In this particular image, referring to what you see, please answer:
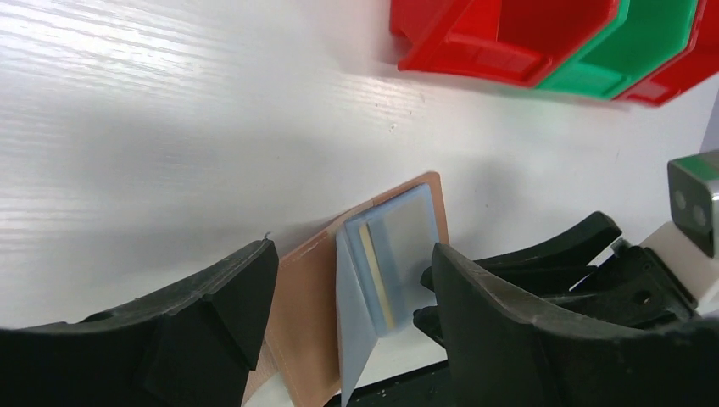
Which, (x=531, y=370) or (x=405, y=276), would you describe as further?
(x=405, y=276)

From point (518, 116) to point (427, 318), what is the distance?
0.197 metres

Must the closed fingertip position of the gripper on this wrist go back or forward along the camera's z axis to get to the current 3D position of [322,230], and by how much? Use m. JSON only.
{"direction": "forward", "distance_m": 0.078}

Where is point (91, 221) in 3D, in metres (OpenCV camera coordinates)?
(-0.120, 0.006, 0.159)

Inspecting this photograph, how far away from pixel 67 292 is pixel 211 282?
112mm

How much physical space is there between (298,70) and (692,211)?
0.214 m

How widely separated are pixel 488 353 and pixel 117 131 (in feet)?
0.550

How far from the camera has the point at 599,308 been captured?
0.178 m

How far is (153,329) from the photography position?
0.219 ft

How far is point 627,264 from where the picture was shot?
0.205m

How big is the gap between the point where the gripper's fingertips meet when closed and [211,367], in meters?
0.071

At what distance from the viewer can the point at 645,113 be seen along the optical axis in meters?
0.454

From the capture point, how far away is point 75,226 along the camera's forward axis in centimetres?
15.6

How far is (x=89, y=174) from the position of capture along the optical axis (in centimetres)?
15.5

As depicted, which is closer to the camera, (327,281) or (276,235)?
(276,235)

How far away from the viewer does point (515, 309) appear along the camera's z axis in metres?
0.079

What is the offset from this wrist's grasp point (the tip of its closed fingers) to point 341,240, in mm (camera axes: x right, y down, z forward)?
(-10, 4, 83)

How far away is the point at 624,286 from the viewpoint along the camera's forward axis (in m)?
0.179

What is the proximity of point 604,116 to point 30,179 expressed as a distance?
1.561 ft

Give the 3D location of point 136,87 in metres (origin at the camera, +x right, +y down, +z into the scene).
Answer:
(-0.099, -0.052, 0.158)

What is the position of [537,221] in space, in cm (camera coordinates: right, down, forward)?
(17.4, 1.4, 36.8)

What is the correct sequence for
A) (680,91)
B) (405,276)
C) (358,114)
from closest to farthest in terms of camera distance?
(358,114), (405,276), (680,91)

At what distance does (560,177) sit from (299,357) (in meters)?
0.307

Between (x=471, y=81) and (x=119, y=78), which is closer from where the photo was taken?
(x=119, y=78)

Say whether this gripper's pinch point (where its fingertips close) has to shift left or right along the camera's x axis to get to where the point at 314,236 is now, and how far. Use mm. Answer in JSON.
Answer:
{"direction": "left", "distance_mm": 26}

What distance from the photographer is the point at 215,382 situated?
93 mm

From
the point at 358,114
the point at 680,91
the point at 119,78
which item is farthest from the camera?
the point at 680,91
